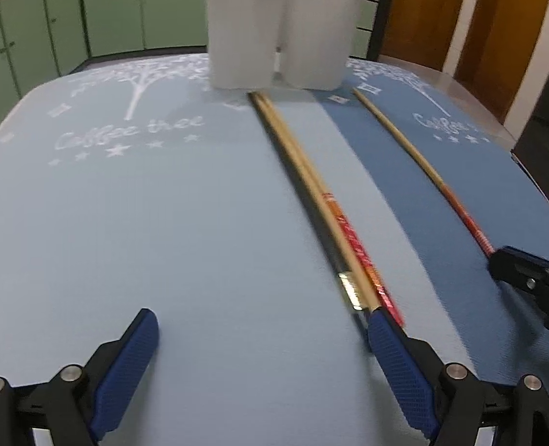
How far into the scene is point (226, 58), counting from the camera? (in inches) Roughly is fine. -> 10 in or so.
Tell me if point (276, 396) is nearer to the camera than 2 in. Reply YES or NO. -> NO.
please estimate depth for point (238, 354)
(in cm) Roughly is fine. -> Approximately 12 cm.
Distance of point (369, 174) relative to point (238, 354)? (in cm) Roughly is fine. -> approx 15 cm
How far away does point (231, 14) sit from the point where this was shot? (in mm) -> The depth is 212 mm.
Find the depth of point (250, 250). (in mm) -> Maybe 151 mm.
